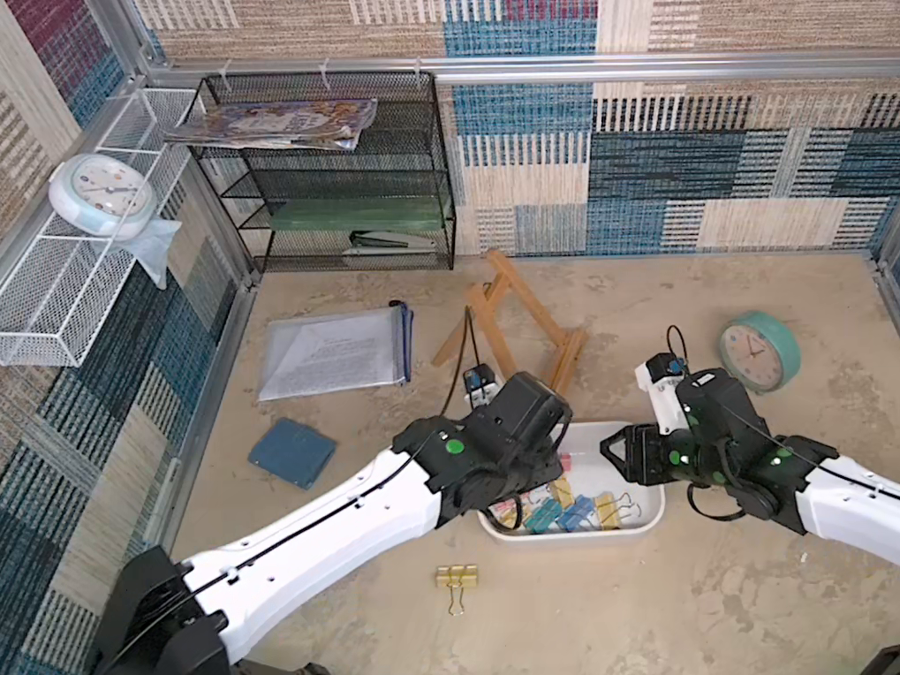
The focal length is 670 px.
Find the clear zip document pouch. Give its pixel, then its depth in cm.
(371, 347), 108.9 cm
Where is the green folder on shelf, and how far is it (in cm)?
(392, 215), 98.5 cm
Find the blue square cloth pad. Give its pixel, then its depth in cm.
(298, 453), 98.0 cm
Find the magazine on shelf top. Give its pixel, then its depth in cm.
(265, 124), 89.1 cm
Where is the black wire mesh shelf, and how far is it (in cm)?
(369, 205), 115.1 cm
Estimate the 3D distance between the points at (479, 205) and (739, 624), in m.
0.760
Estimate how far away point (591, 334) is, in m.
1.121
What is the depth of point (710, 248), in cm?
126.2
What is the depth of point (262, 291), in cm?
120.6
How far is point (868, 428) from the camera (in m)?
1.007
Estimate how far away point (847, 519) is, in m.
0.559
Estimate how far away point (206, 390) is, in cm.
111.5
